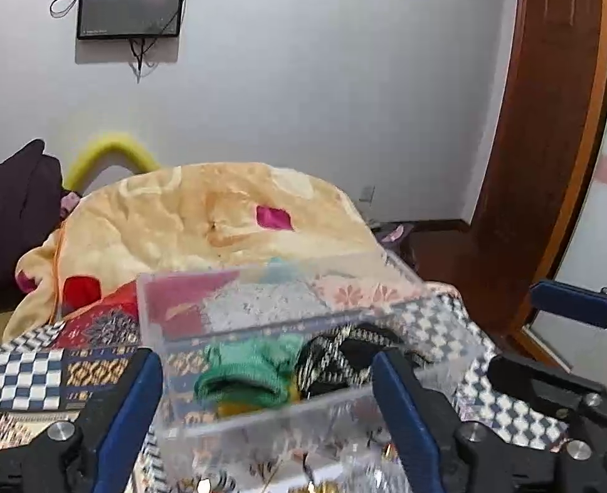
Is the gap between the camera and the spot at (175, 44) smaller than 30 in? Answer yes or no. No
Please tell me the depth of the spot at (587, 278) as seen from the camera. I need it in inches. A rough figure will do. The spot at (587, 278) sits about 45 in away.
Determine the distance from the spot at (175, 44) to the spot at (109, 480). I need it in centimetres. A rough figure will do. roughly 159 cm
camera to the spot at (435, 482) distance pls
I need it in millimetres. Approximately 66 mm.
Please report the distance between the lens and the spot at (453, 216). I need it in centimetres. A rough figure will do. Maybe 249 cm.
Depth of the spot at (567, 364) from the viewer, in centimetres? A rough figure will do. Around 121 cm.
